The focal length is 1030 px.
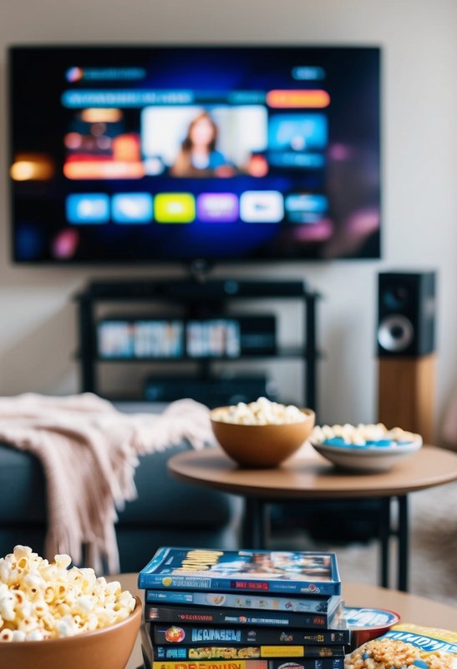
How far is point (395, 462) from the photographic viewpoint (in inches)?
83.1

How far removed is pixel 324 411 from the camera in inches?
197

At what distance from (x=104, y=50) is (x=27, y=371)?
154 centimetres

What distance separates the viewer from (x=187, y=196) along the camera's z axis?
474 cm

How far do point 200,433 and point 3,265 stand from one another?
249 centimetres

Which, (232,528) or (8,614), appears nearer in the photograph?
(8,614)

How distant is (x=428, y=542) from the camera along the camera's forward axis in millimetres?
3368

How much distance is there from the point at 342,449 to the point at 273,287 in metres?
2.58

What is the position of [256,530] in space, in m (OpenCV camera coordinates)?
(0.06, 0.41, 2.16)

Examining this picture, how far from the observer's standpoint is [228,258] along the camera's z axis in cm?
479

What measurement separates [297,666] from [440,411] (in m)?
4.23

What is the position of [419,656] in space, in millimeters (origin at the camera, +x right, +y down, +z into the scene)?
(181, 304, 979)

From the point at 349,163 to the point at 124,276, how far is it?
118cm

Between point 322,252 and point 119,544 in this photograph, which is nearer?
point 119,544

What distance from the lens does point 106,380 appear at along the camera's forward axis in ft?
16.2

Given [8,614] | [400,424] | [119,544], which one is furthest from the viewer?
[400,424]

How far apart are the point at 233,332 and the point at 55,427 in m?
2.02

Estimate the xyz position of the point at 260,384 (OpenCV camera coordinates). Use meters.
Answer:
(0.14, 0.22, 4.51)

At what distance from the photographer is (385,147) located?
16.3ft

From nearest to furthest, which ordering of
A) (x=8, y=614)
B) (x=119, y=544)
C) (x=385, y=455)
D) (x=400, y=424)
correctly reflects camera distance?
(x=8, y=614)
(x=385, y=455)
(x=119, y=544)
(x=400, y=424)

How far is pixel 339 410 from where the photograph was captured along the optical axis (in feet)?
16.5

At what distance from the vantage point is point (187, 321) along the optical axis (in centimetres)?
458

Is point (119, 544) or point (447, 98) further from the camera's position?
point (447, 98)
